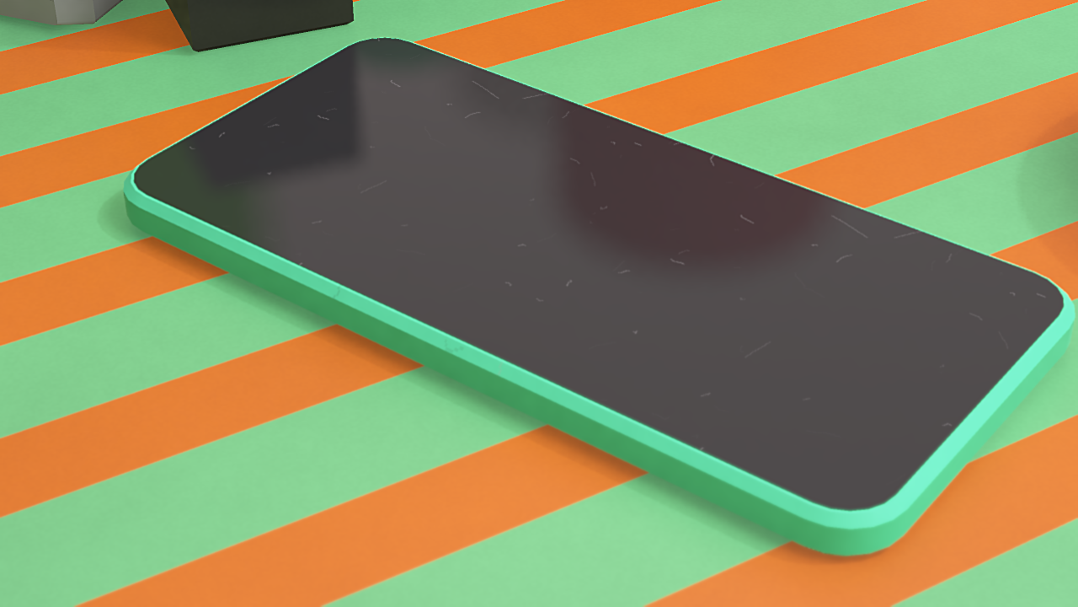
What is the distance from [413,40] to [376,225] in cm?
8.3

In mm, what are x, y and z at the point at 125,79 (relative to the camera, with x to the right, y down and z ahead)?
(-83, -45, 384)

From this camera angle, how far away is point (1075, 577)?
267 millimetres

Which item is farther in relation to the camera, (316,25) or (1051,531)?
(316,25)

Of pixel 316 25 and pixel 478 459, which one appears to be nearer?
pixel 478 459

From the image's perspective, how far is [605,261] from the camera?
1.038 feet

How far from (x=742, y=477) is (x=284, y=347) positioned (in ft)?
0.269

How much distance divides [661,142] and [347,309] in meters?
0.072

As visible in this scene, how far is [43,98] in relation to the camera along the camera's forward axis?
1.240 ft

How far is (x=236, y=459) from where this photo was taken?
0.288 metres

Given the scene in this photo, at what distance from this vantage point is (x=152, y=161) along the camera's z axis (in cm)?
34.3

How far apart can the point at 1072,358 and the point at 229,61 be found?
7.08 inches

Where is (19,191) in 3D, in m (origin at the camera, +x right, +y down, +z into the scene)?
(-0.095, -0.020, 0.350)

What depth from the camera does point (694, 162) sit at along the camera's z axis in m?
0.342

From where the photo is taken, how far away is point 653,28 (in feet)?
1.318

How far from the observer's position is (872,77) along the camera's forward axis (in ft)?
1.261

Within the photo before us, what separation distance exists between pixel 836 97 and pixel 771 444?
120mm

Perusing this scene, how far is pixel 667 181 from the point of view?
33.7 centimetres

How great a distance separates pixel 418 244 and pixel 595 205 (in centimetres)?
3.2

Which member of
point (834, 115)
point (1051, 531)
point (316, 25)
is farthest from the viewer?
point (316, 25)

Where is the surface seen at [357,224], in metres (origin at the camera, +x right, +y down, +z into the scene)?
(-0.031, -0.013, 0.326)

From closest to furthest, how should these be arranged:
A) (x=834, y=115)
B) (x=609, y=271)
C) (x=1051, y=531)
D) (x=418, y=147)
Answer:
(x=1051, y=531) < (x=609, y=271) < (x=418, y=147) < (x=834, y=115)
